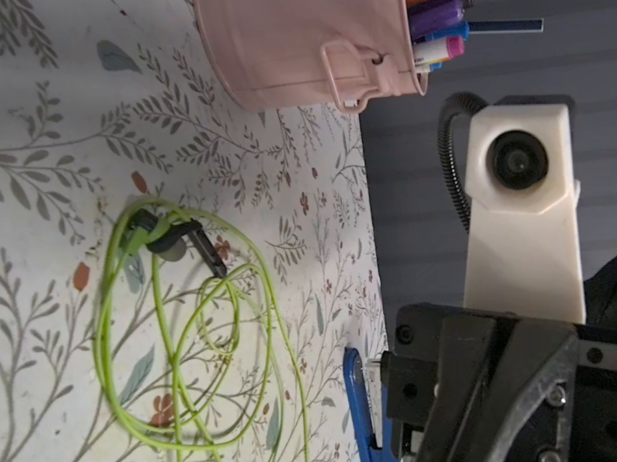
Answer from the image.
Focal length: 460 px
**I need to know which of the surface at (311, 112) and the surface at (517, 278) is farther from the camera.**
the surface at (311, 112)

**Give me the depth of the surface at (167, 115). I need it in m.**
approx. 0.254 m

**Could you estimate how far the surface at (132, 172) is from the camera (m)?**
approx. 0.229 m

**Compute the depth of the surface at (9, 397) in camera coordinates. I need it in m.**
approx. 0.169 m

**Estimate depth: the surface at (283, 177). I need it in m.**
approx. 0.368 m

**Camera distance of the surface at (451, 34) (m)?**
approx. 0.255 m

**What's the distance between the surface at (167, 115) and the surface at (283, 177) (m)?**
approx. 0.124 m

